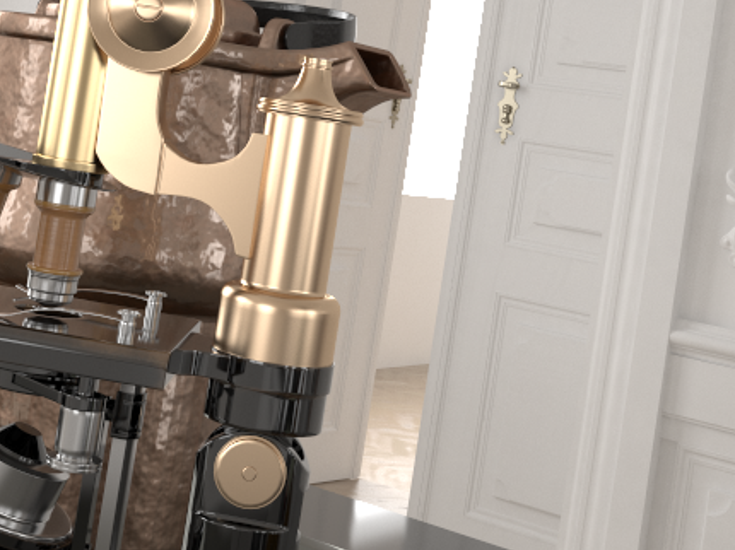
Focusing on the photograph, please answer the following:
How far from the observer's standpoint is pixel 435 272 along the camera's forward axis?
7.57 meters

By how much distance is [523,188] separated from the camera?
3.95m

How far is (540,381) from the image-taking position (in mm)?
3913

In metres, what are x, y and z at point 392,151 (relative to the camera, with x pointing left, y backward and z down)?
(-0.08, -4.78, -0.39)

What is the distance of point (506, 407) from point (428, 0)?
1452mm

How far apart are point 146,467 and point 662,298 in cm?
254

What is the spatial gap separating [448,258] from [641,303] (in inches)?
38.0

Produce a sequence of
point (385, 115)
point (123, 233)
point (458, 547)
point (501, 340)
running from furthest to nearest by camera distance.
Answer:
point (385, 115), point (501, 340), point (458, 547), point (123, 233)

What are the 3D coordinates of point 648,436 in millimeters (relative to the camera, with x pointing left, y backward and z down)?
(-553, -3148, 312)

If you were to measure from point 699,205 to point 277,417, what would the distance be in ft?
9.01

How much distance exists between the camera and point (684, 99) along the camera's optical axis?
3.10 metres

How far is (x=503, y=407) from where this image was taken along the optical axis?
399cm

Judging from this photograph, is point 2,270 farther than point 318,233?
Yes

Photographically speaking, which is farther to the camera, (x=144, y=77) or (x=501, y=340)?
(x=501, y=340)

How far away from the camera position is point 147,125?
1.59ft

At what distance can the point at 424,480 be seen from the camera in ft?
13.4

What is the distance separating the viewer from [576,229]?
3.87 m

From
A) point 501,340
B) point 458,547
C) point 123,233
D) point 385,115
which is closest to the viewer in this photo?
point 123,233

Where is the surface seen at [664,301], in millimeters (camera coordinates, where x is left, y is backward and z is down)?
(-589, -3129, 46)

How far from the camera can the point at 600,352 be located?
3238mm

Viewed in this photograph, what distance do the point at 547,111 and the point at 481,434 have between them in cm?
84

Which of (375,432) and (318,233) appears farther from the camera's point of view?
(375,432)

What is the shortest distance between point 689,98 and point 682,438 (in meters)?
0.68
